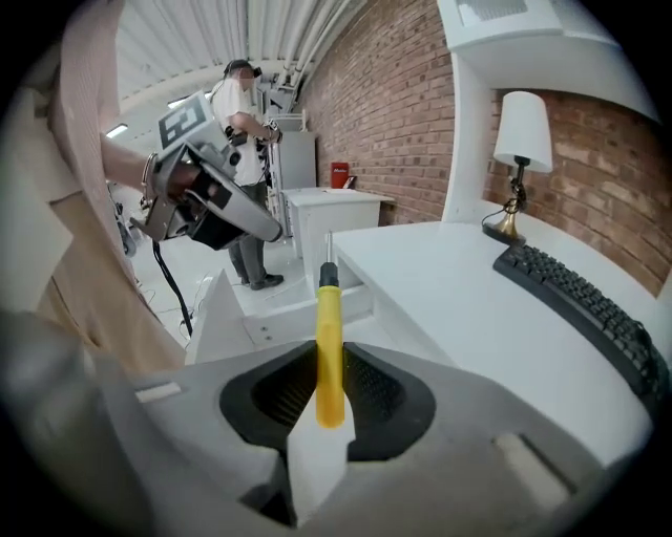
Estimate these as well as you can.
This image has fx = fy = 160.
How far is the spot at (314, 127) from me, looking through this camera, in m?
Maybe 1.839 metres.

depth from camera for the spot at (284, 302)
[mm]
The depth is 1212 millimetres.

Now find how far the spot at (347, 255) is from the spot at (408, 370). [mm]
About 173 millimetres apart.

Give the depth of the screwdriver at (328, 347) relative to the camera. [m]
0.105 metres from the camera.

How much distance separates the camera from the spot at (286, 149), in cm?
I'd estimate 174.7 centimetres.

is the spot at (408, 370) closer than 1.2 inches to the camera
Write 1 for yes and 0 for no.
0

